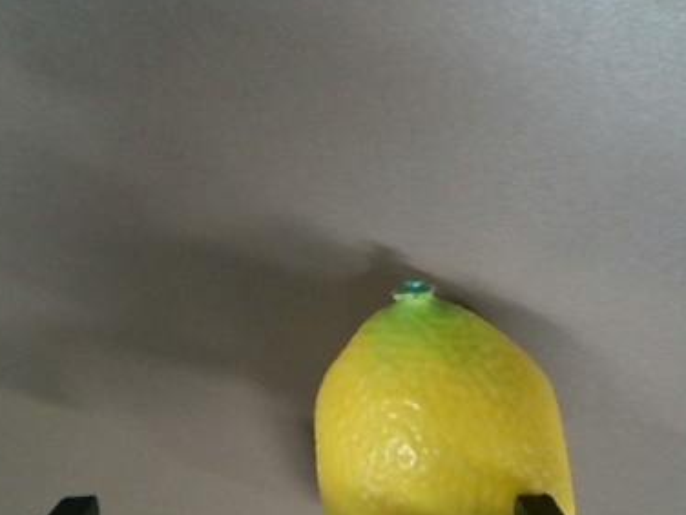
Relative to the camera, the lemon at (442, 490) sits at a depth of 0.141 meters.
From the viewpoint, the spot at (103, 453) is farther than the spot at (393, 64) by approximately 0.053 meters.
Looking through the camera, the spot at (415, 417) is about 0.144 meters away.
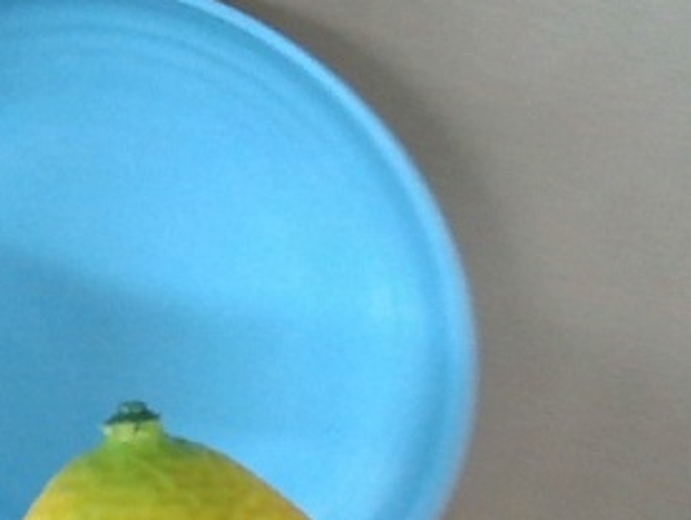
Relative to the camera, the blue plate at (71, 249) sits at a depth of 0.257 meters.
Looking through the camera, the spot at (521, 347) is about 0.269 meters away.
